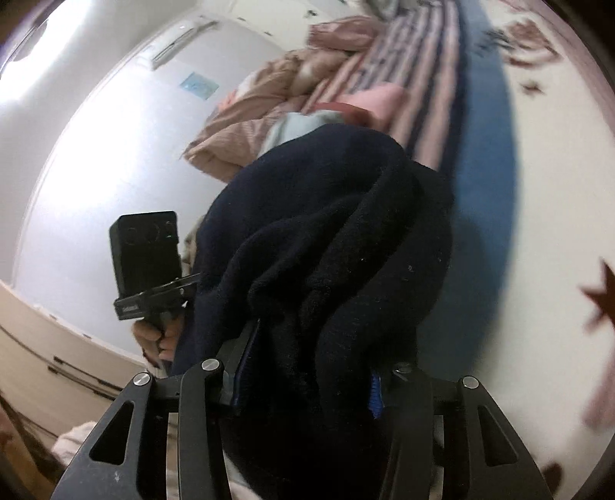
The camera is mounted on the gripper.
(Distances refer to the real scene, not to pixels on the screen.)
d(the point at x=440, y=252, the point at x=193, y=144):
83 cm
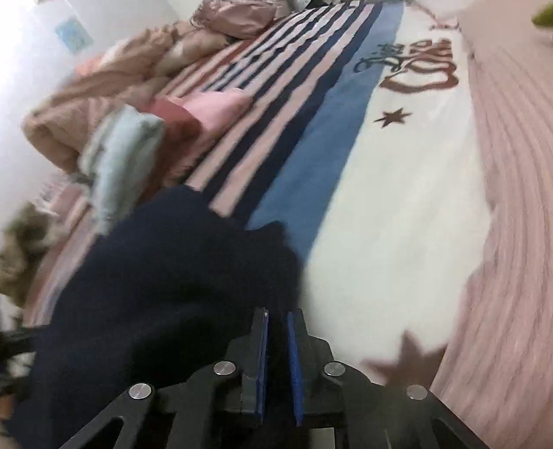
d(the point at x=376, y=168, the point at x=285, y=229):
10 cm
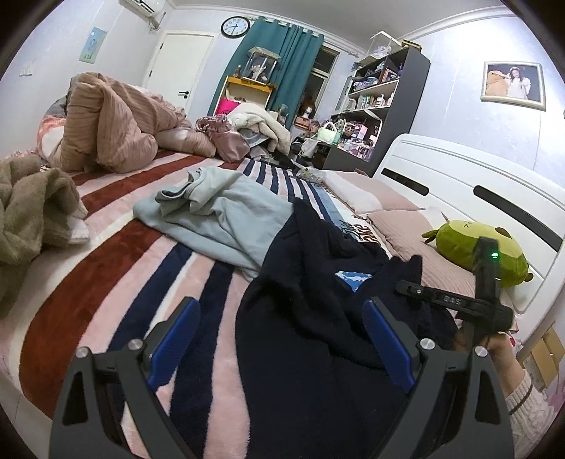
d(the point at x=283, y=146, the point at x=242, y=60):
164 cm
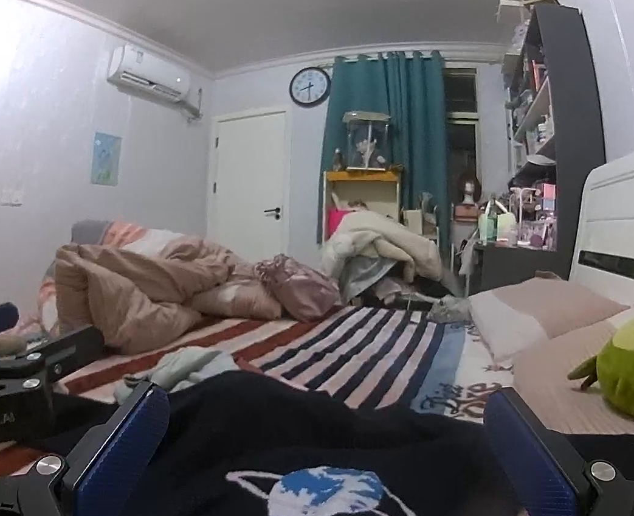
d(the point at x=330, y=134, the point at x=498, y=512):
326 cm
